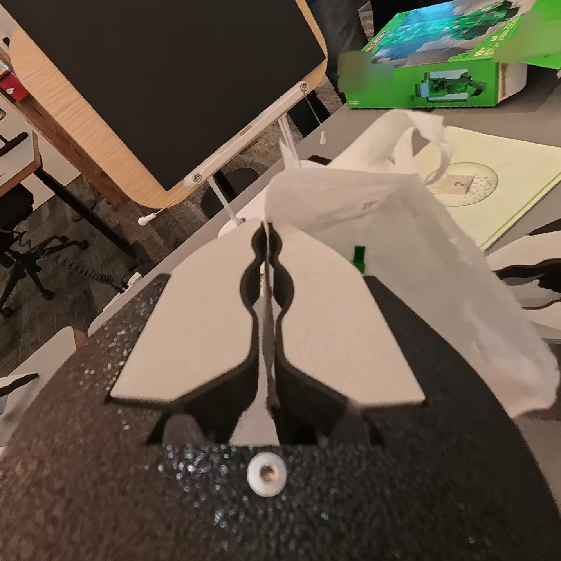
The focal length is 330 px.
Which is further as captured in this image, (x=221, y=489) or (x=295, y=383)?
(x=295, y=383)

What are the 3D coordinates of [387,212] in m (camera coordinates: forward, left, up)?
(0.133, -0.042, 0.029)

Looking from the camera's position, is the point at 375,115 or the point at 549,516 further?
the point at 375,115

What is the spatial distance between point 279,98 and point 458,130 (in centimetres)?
27.9

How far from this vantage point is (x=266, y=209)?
12.1cm

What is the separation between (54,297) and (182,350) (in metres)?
2.414

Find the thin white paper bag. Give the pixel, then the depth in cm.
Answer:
(402,260), 14.3 cm

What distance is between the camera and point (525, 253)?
24.1cm

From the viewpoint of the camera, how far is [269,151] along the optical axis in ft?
6.414

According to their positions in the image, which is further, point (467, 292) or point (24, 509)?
point (467, 292)

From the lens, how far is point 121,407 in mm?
64

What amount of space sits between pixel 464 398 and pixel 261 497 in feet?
0.143

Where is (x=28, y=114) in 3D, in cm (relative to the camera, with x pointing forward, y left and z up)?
(176.4, 149.6, 99.1)

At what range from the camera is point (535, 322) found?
0.723 ft

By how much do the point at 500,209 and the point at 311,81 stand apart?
291 mm

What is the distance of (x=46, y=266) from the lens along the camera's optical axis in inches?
91.87

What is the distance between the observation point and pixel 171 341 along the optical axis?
7.6cm

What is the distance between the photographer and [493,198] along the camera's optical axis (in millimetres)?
404
